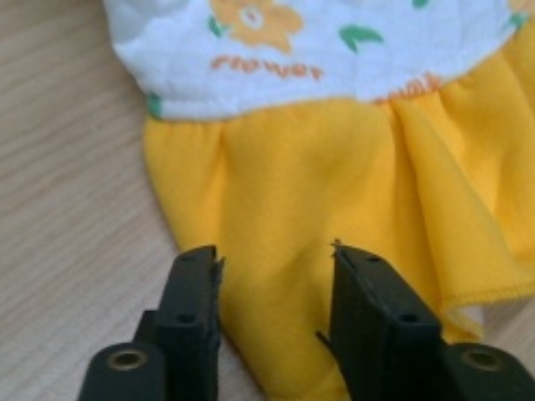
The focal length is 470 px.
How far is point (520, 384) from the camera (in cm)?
6.2
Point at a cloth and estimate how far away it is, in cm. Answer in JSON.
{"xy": [501, 180], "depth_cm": 13.7}
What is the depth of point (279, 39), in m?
0.141
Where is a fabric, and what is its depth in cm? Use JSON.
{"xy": [225, 59], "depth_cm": 13.3}
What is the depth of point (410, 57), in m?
0.148
